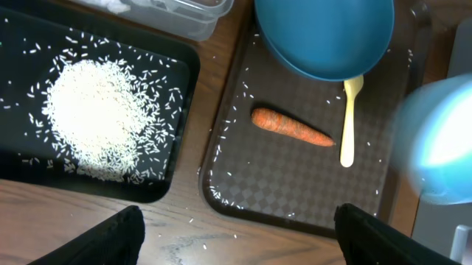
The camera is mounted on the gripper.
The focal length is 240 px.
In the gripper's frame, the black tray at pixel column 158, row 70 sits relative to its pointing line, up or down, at 1.0 cm up.
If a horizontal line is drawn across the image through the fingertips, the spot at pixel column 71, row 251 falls below it.
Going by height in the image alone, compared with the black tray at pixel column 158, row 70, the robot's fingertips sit lower.
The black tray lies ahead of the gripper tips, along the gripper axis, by 23.7 cm.
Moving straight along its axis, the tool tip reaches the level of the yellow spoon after 26.3 cm.
